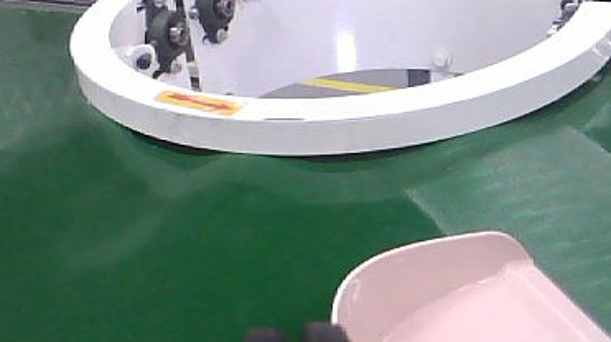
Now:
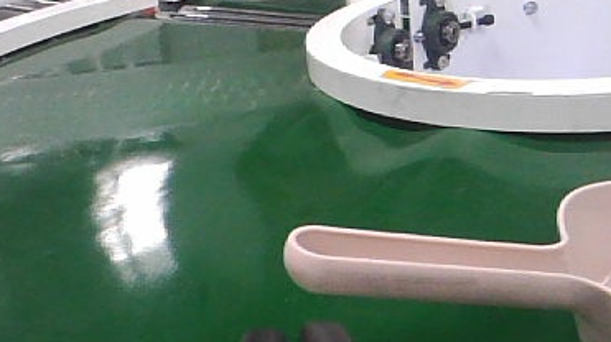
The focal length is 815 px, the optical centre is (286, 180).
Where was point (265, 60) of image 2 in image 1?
[30, 56]
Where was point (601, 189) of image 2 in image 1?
[374, 267]
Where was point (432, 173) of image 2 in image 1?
[213, 214]
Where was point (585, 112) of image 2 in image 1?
[355, 133]
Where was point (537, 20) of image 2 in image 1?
out of view
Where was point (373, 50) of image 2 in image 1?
[147, 37]
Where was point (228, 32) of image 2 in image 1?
out of view
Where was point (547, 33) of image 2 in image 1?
out of view
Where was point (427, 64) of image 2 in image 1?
[205, 39]
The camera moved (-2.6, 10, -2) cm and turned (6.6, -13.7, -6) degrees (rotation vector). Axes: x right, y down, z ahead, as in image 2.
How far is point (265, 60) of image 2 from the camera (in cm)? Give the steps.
In image 1: (30, 56)
Lens distortion: small
With the camera's turn undone = (30, 56) rotated by (-6.6, 13.7, 6) degrees = (243, 140)
Parallax in y = 140 - 60 = 80 px
Pixels from centre = 140 - 180 = -40 px
Depth = (focal length * move down - pixels from centre * move ahead) / parallax = (815 * 10 - (-40) * (-2)) / 80 = (8150 - 80) / 80 = 8070 / 80 = 100.9 cm
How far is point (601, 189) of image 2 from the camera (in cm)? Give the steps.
In image 1: (374, 267)
Lens distortion: small
With the camera's turn undone = (374, 267) rotated by (-6.6, 13.7, 6) degrees = (569, 392)
Parallax in y = 392 - 189 = 203 px
Pixels from centre = 392 - 180 = 212 px
Depth = (focal length * move down - pixels from centre * move ahead) / parallax = (815 * 10 - 212 * (-2)) / 203 = (8150 - (-424)) / 203 = 8574 / 203 = 42.2 cm
